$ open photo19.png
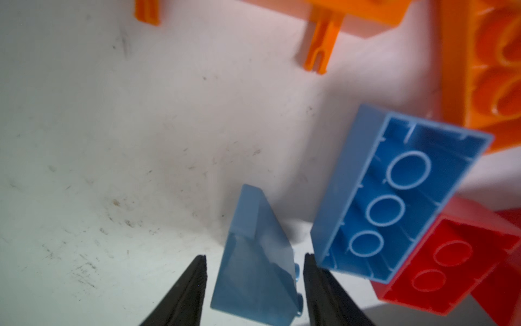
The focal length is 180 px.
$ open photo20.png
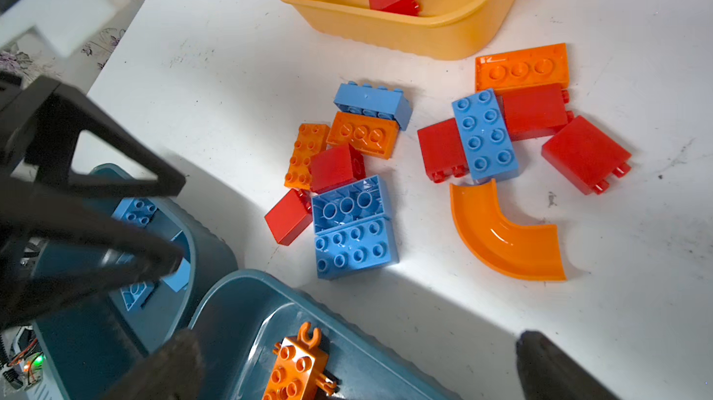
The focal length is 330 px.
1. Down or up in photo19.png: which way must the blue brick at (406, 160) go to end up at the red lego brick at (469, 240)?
down
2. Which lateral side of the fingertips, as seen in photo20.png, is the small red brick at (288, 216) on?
left
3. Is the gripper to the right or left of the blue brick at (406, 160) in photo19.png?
left
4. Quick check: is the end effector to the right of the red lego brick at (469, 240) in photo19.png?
No.
